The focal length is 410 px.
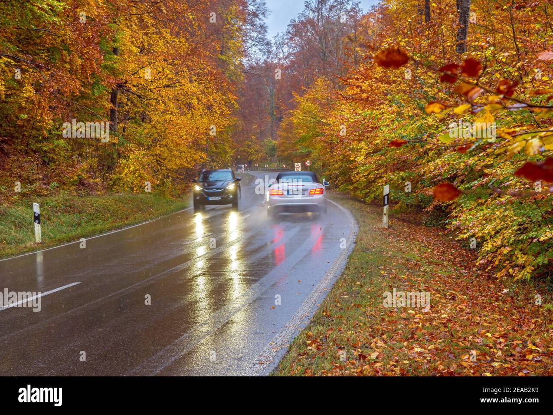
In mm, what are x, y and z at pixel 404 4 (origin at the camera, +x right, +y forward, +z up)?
(7041, 22670, 11218)

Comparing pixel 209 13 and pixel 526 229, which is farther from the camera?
pixel 209 13

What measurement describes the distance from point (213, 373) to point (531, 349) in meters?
3.60

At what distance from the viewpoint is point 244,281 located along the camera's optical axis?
25.2 feet

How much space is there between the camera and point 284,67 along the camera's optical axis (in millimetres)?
53059

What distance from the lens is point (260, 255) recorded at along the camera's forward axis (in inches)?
392

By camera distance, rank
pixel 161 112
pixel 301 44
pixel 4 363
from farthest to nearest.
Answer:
pixel 301 44 → pixel 161 112 → pixel 4 363

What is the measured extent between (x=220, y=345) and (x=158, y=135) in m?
18.5

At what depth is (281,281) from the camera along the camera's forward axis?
7621 millimetres

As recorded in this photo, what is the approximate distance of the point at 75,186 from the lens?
1759 cm

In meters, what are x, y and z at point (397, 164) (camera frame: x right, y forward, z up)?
(4.02, 13.60, 1.43)

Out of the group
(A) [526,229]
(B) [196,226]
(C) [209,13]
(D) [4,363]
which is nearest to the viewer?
(D) [4,363]

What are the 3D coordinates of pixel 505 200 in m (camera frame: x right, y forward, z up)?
(3.85, 6.89, 0.11)

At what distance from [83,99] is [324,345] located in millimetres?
18144

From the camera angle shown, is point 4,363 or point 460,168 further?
point 460,168

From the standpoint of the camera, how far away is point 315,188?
16040 millimetres

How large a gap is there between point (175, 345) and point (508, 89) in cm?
431

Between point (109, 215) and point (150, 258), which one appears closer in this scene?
point (150, 258)

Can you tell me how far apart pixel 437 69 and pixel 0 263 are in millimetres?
10819

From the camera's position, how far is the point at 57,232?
1326 centimetres

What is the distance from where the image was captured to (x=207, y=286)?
290 inches

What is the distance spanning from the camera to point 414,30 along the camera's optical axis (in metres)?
14.1
